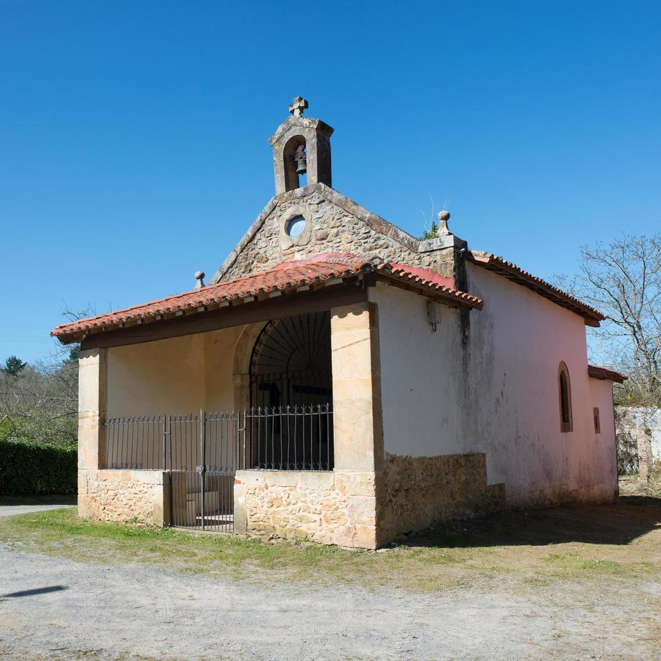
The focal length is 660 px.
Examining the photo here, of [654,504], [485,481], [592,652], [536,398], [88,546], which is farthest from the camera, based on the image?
[654,504]

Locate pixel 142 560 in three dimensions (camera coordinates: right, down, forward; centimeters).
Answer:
(-210, 258, 743)

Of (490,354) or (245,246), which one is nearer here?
(490,354)

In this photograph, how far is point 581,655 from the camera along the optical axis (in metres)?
4.18

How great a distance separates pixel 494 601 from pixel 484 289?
6.26 meters

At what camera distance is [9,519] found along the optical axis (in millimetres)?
11047

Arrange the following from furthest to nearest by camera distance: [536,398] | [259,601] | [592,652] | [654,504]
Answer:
1. [654,504]
2. [536,398]
3. [259,601]
4. [592,652]

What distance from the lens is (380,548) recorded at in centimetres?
751

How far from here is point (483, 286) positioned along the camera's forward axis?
10914 millimetres

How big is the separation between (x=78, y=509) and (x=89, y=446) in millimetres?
1155

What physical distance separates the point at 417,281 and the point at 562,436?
23.6ft

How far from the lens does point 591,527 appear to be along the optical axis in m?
10.3

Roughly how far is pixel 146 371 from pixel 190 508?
8.96ft

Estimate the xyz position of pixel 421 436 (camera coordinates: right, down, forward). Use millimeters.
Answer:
(1183, 1385, 8656)

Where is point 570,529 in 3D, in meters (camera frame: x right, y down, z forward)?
(3.59, 2.97, 9.94)

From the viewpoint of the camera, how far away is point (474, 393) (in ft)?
33.4

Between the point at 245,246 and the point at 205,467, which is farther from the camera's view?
the point at 245,246

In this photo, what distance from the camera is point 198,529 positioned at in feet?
30.9

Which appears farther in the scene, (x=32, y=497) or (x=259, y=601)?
(x=32, y=497)

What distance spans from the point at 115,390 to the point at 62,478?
7.70 meters

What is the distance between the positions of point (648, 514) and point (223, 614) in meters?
10.7

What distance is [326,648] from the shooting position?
431 cm

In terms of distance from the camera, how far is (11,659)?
405 cm
